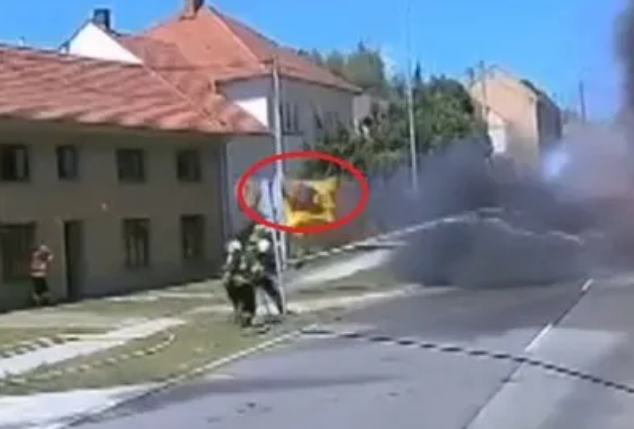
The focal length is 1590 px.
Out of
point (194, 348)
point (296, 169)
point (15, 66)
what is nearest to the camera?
point (194, 348)

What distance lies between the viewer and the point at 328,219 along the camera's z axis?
1948 inches

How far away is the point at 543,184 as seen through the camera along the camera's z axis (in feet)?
159

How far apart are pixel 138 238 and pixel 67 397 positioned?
24428mm

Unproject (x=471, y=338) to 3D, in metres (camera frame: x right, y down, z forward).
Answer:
(2.12, 1.70, 21.73)

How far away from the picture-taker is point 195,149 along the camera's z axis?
149ft

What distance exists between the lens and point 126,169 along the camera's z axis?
4187 centimetres

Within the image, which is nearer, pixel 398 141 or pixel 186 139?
pixel 186 139

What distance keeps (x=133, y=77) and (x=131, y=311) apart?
14.2m

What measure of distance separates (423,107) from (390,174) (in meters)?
15.7

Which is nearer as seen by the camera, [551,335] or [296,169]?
[551,335]

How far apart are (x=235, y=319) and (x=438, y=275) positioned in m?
11.6

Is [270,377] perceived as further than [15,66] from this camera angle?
No

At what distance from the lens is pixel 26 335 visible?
2754 cm

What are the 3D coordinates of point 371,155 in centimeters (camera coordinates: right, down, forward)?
(207, -226, 6070)

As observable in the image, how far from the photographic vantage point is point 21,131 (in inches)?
1453

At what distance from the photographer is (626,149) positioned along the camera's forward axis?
137 feet

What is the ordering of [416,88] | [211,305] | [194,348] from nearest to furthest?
[194,348] < [211,305] < [416,88]

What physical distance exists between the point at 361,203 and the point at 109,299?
17.1 metres

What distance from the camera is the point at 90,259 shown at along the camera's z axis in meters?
39.2

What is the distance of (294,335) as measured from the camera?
24.7 meters

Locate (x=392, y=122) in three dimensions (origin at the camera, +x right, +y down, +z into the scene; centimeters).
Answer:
(308, -381, 6527)

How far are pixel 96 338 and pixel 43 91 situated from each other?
13922 mm
